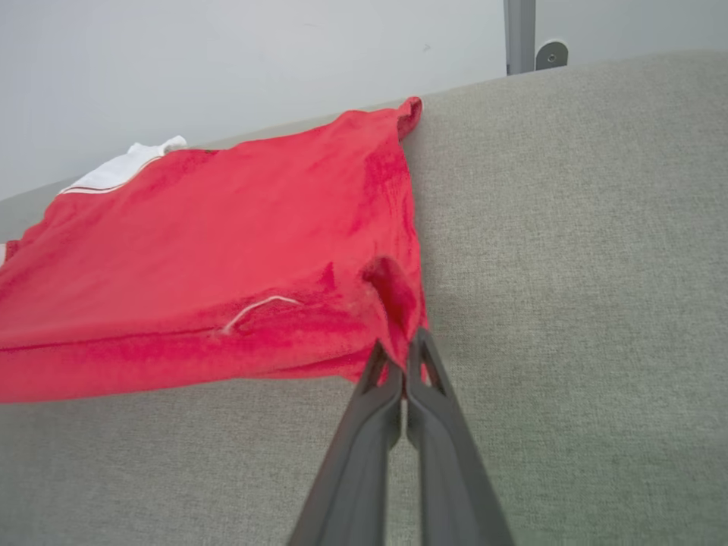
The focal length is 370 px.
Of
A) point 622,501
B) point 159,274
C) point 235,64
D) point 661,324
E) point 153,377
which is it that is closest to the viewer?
point 622,501

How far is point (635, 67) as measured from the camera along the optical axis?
0.288m

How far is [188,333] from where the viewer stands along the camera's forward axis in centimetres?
22.2

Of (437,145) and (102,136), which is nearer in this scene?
(437,145)

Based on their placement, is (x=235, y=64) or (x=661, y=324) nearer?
(x=661, y=324)

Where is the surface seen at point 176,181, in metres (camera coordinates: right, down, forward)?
(-0.175, -0.085, 0.364)

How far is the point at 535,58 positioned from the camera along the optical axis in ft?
1.791

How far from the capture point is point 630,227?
201 mm

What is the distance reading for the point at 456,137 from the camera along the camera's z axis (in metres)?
0.292

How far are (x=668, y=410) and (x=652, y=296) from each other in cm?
5.7

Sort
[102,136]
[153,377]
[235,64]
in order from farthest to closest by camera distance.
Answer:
[102,136] > [235,64] > [153,377]

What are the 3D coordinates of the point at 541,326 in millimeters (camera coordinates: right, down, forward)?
(92, 28, 187)

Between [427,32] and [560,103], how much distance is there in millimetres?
273

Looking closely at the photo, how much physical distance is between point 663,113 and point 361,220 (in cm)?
23.4

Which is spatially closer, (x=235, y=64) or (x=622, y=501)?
(x=622, y=501)

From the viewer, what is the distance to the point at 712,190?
0.200 meters

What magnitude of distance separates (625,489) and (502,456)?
50 mm

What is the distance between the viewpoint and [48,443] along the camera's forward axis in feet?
0.850

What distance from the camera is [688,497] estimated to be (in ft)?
0.440

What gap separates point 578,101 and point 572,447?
0.842 ft

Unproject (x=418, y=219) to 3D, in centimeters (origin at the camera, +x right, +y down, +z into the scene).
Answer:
(3.6, -3.6, 25.0)

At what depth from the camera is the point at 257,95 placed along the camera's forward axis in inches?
22.92

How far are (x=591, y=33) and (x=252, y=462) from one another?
2.199 ft
